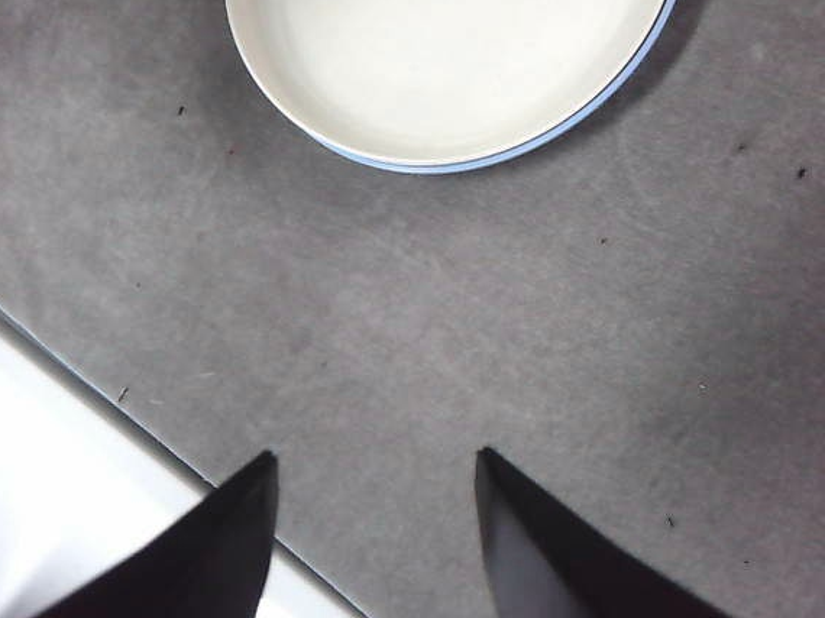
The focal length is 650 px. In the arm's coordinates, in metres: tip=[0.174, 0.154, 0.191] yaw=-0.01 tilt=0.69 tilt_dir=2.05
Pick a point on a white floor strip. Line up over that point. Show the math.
White floor strip: at (15, 447)
Where the gripper would land: (517, 469)
Offset right in the picture ≈ -0.272 m
Offset up in the picture ≈ 0.008 m
Picture right, in the arm's axes = (cos(yaw), sin(yaw)) = (cos(-0.01), sin(-0.01)) = (1.000, -0.010)
Picture up, in the arm's axes = (-sin(yaw), cos(yaw)) = (0.010, 1.000)
Move = offset right * picture right + offset up * picture up = -0.272 * (1.000, -0.010) + 0.008 * (0.010, 1.000) = (-0.272, 0.011) m
Target = tip + move = (0.174, 0.154) + (-0.272, 0.011) = (-0.098, 0.165) m
Length of the move = sqrt((-0.272)^2 + 0.011^2) = 0.272 m
Lined up before moving (within 0.02 m)? 0.272 >= 0.02, so no
